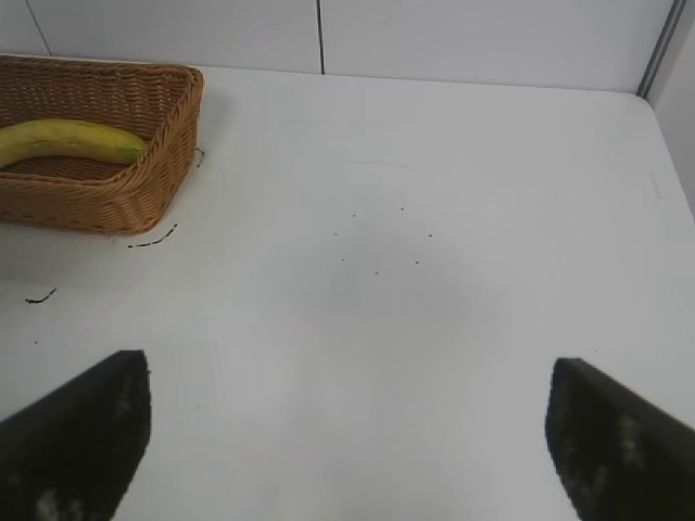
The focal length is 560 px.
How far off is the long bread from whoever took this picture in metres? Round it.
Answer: I don't see any long bread in this image.
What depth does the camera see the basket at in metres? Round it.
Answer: 0.45 m, roughly.
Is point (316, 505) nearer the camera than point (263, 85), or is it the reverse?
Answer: That would be point (316, 505).
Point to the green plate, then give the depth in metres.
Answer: I don't see the green plate anywhere in the frame.
